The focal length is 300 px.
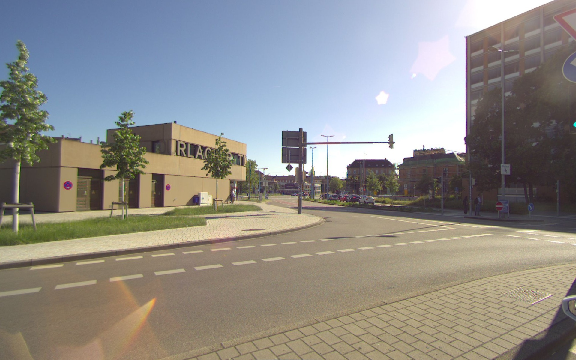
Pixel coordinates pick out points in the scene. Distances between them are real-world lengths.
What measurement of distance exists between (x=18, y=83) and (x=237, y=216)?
10.7 metres

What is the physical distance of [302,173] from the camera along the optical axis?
72.8 ft

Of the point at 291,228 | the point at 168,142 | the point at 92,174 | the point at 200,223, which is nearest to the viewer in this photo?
the point at 291,228

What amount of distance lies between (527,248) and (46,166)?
25.2 meters

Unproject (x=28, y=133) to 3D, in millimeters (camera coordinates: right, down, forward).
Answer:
(-8522, -1512, 9602)

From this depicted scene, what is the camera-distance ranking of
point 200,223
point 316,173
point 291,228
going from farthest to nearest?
1. point 316,173
2. point 200,223
3. point 291,228

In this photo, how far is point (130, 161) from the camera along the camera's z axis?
15.5 metres

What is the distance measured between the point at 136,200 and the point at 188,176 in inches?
243

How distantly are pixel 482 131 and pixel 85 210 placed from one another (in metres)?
45.6

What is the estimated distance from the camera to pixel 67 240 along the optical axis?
844 centimetres

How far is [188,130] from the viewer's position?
2938cm

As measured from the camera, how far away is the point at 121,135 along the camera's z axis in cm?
1522

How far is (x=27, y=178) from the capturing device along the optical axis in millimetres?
20220

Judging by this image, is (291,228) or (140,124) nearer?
(291,228)

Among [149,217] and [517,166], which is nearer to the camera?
[149,217]

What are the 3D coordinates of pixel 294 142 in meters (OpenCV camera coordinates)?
(0.32, -2.92, 22.48)

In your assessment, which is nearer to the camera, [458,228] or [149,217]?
[458,228]

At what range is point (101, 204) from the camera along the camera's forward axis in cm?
2147

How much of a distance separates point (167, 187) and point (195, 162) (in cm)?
436

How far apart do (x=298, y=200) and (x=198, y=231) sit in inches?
482

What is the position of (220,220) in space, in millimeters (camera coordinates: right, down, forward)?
(-3515, 1849, 14834)

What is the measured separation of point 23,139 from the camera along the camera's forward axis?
356 inches

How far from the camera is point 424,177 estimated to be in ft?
162
